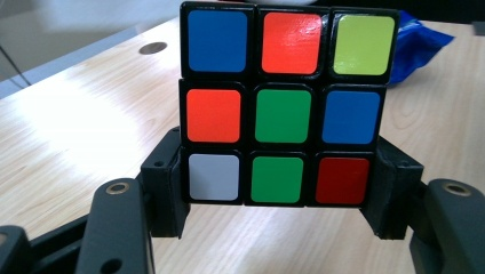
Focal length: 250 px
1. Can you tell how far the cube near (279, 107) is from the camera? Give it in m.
Approx. 0.078 m
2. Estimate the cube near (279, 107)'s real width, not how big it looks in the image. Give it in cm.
Approx. 1.7 cm
